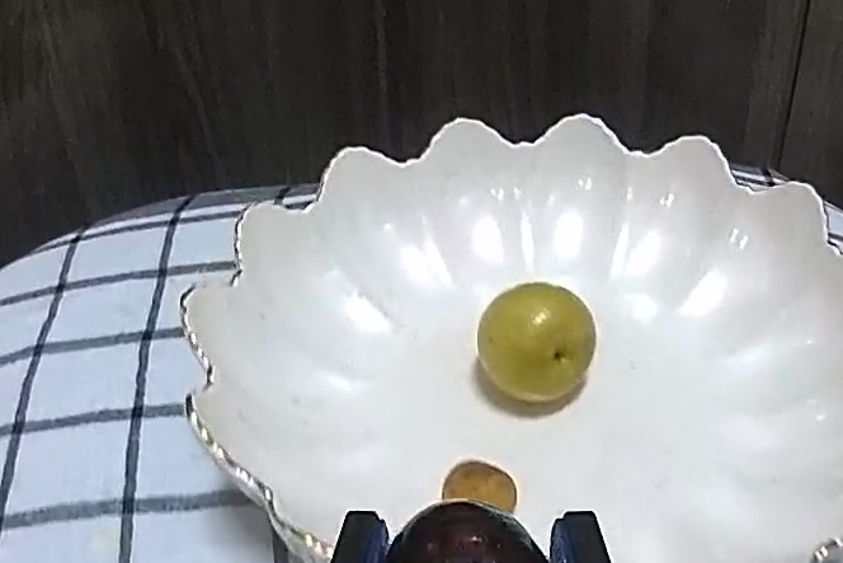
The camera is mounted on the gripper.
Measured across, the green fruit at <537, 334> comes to 4.7 cm.
